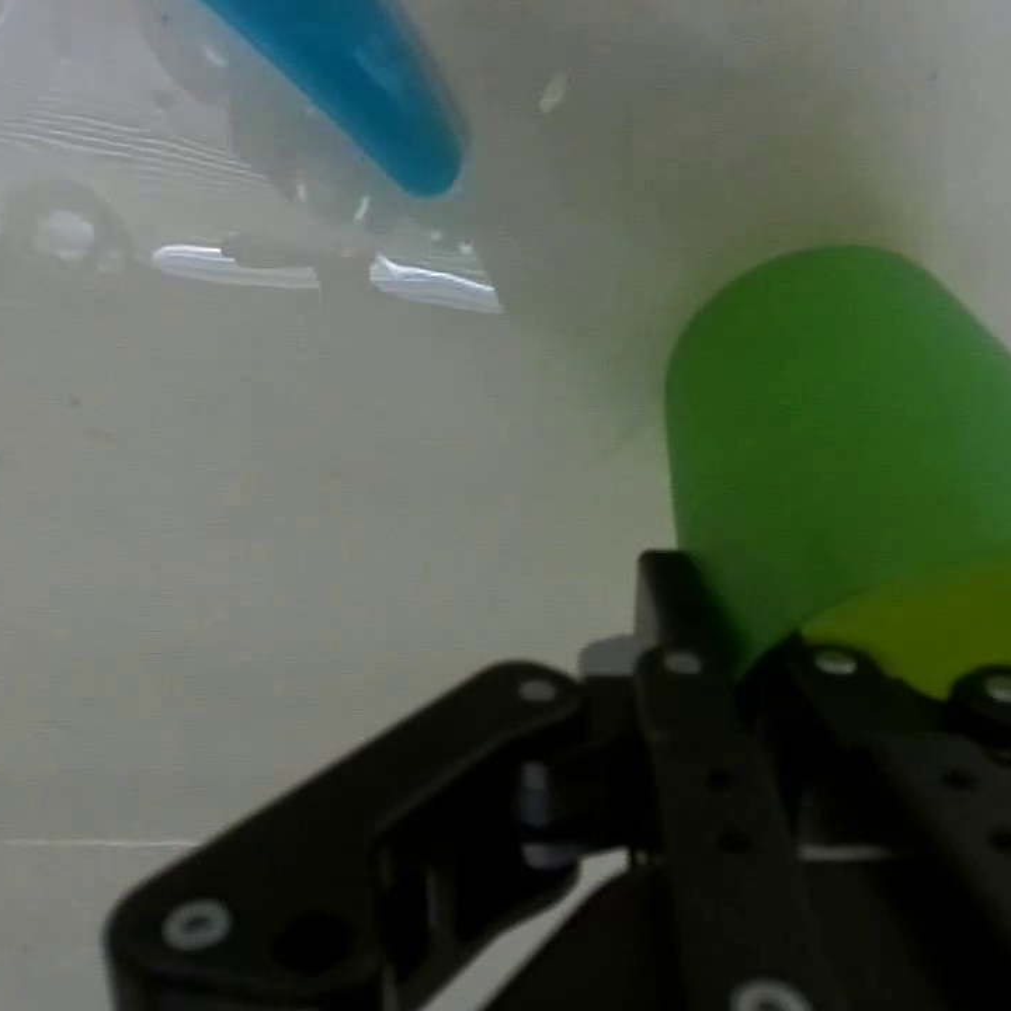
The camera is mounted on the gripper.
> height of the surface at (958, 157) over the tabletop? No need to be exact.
0cm.
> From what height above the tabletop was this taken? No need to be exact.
18cm.
